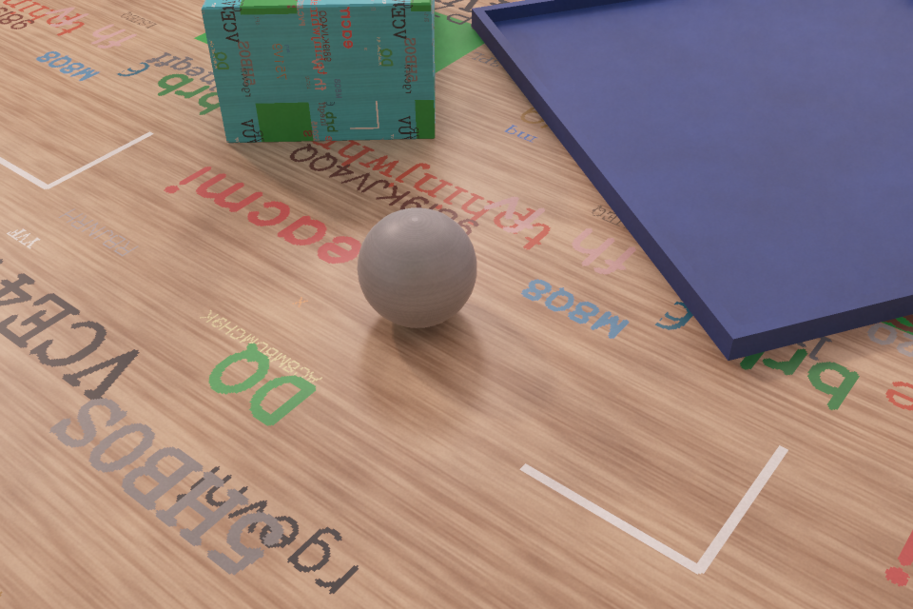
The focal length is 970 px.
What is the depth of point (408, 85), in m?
0.434
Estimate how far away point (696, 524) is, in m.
0.289
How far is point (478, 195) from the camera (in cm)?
41.9
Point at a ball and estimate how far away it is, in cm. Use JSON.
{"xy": [417, 267], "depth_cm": 32.6}
